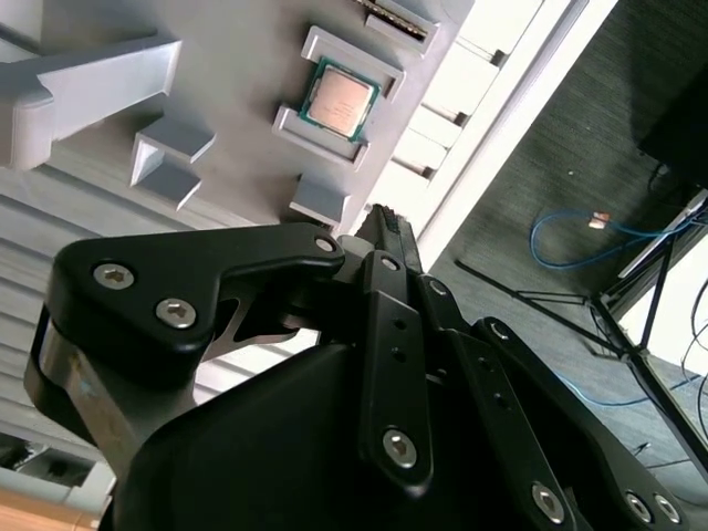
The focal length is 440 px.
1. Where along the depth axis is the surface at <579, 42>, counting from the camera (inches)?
9.8
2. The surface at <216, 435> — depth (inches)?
2.4
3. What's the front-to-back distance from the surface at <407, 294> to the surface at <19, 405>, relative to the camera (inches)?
12.7
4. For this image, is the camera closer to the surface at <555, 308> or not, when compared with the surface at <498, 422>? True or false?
false
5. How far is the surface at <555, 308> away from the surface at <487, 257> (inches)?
11.3
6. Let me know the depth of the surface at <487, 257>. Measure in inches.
52.0
